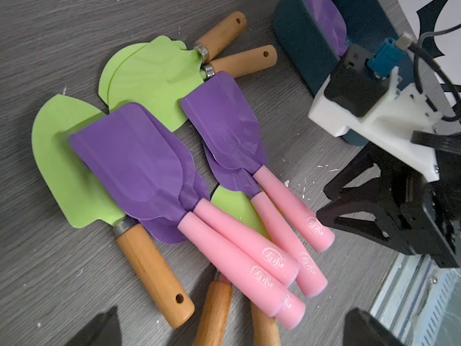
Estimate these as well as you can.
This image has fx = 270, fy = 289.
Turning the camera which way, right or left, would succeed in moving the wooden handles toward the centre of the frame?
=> Left
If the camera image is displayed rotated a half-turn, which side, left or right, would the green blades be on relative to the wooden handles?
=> Right
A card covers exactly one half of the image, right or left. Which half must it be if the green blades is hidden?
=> Left
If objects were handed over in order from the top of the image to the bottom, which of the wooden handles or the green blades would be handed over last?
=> The wooden handles
